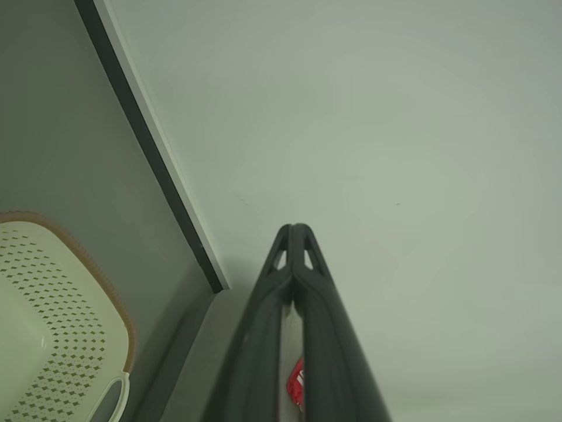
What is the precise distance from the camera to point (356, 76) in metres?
0.565

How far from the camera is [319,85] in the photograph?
22.87 inches

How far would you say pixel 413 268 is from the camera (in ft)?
2.590

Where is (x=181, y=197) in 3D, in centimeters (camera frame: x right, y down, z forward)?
(-25.6, -3.5, 74.9)

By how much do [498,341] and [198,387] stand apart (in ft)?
2.942

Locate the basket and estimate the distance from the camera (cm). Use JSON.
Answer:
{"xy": [67, 328], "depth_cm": 43.4}

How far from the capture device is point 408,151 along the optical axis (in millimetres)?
628

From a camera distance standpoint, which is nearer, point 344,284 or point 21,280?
point 21,280

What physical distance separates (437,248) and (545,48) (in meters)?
0.482

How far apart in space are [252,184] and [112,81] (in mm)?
371

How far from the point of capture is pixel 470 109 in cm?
56.9

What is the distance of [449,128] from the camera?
1.940 feet

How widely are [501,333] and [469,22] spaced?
0.856 metres

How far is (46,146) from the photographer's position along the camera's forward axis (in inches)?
19.65

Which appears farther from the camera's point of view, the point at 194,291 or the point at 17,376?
the point at 194,291

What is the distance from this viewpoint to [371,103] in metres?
0.587

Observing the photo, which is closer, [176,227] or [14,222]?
[14,222]

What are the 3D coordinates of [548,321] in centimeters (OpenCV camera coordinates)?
(77.6, 31.9, 75.0)
